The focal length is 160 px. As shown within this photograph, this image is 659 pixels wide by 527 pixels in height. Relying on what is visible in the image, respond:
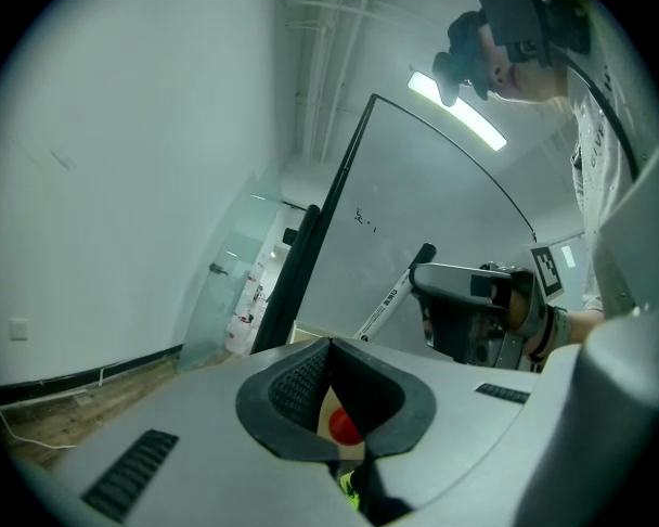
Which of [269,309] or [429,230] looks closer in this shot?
[269,309]

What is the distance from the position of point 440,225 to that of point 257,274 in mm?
2568

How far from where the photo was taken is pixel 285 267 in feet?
0.744

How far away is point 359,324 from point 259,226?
7.983 feet

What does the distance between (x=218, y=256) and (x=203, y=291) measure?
431 millimetres

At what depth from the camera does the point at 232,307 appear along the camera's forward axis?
214.1 cm

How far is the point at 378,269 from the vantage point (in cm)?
27.1

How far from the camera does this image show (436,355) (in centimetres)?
26.4

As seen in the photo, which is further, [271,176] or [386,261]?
[271,176]

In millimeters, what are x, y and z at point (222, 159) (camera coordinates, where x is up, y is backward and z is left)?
(1011, -1265, 1045)

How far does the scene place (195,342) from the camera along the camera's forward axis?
60.35 inches

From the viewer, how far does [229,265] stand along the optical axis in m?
1.900

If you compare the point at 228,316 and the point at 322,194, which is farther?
the point at 322,194

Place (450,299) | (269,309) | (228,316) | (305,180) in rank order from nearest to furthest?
1. (450,299)
2. (269,309)
3. (228,316)
4. (305,180)

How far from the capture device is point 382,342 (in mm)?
245

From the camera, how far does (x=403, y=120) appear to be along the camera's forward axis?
0.420 meters

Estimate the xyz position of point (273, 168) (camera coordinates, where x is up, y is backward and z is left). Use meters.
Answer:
(1.429, -2.180, 0.840)

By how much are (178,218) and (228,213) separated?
64.2cm

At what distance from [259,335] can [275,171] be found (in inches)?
104.31

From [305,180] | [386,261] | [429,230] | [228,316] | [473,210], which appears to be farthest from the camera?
[305,180]

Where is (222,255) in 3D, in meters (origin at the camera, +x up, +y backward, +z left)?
(0.092, -1.743, 1.270)

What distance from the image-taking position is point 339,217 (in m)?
0.273

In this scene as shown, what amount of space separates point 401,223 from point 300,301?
0.788 feet
